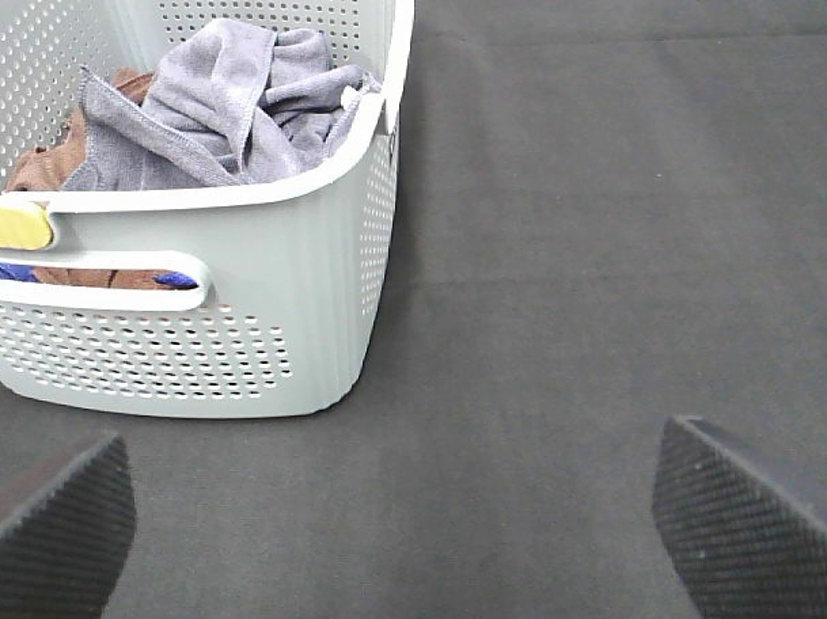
Prompt: To hide the part of the greyish-lavender towel located at (230, 107), which half of the photo should you cover, the left or right?
Response: left

Prompt: Scanning this image right to left, as in Arabic, would you reach the greyish-lavender towel located at (230, 107) after or before the centre?
Response: after

